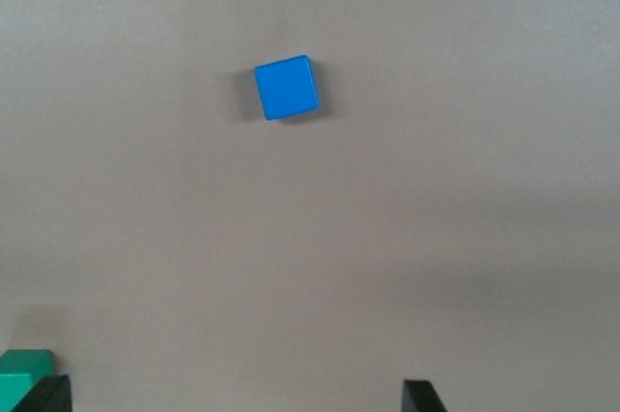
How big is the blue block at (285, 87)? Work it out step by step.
Physical span ≈ 4.9 cm
Opposite edges: (260, 94), (314, 81)
Apparent span = √((314 − 260)² + (94 − 81)²) = 56 px
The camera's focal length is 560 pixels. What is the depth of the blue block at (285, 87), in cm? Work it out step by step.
Depth = focal length × physical span / apparent span = 560 × 4.9 / 56 = 49.0 cm
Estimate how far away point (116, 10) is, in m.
0.538
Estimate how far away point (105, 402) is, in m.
0.632
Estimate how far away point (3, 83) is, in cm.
55.3
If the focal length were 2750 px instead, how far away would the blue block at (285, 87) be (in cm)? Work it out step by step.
Depth = focal length × physical span / apparent span = 2750 × 4.9 / 56 = 240.6 cm
